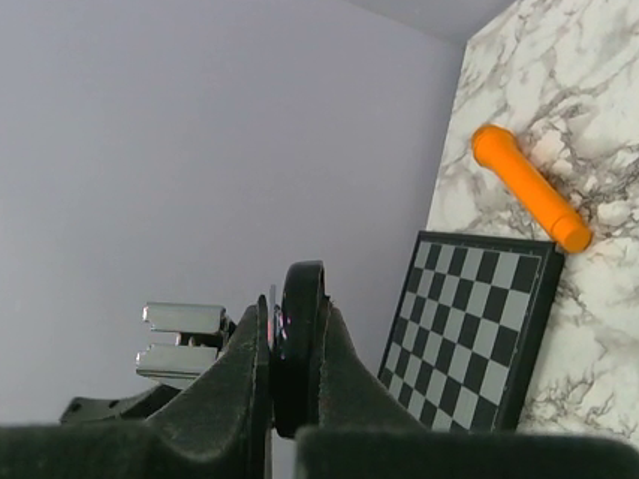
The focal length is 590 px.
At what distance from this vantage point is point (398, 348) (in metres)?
0.783

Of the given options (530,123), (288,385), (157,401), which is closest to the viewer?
(288,385)

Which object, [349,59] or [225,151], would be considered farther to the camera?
[349,59]

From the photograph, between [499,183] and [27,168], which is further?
[27,168]

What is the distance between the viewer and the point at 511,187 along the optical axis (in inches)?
23.61

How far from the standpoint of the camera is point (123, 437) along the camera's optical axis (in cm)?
3.6

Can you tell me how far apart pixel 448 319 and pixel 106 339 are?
1.435 feet

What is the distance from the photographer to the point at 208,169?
82.5 centimetres

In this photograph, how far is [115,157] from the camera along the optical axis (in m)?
0.795

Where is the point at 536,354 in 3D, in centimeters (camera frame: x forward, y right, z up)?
(53.2, 19.8, -10.4)

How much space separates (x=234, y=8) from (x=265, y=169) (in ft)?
0.801

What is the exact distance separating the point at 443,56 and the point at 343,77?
176 millimetres

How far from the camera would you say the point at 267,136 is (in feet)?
2.797

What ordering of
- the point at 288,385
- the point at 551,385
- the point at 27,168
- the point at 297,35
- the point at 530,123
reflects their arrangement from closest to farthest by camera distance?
the point at 288,385, the point at 551,385, the point at 530,123, the point at 27,168, the point at 297,35

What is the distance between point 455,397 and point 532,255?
0.561ft

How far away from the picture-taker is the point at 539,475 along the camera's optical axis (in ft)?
0.105

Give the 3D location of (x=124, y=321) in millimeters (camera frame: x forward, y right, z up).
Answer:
(775, -257, -108)

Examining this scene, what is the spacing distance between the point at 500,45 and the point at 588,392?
51.3cm

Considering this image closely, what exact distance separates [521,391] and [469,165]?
0.352 m

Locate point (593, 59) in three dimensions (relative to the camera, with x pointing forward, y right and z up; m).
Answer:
(0.581, 0.273, 0.180)

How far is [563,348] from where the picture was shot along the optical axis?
1.655 ft

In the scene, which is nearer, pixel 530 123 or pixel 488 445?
pixel 488 445

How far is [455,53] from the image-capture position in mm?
948
